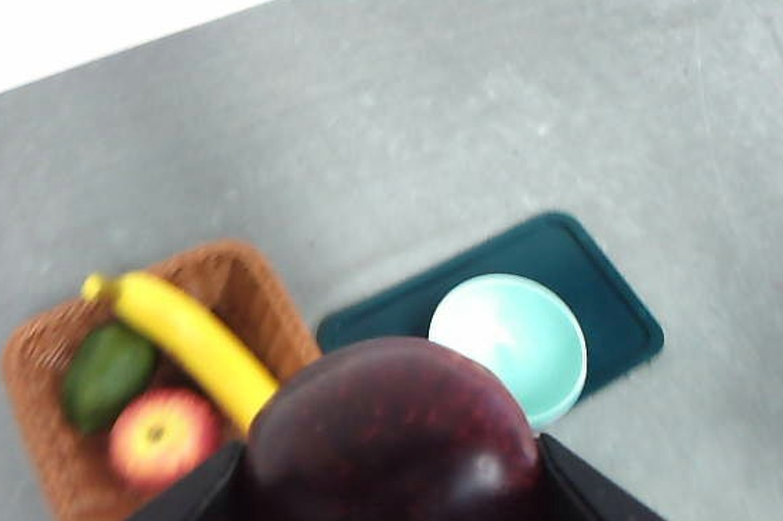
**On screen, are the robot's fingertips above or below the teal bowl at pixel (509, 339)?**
Below.

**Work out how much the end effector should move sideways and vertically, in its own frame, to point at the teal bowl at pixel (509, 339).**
10 centimeters right / 14 centimeters down.

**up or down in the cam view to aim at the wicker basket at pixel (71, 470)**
Down.

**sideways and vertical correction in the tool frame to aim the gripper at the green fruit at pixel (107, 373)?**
20 centimeters left / 13 centimeters down.

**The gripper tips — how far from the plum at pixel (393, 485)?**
3 centimeters.

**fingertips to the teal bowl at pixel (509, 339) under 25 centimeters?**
No.

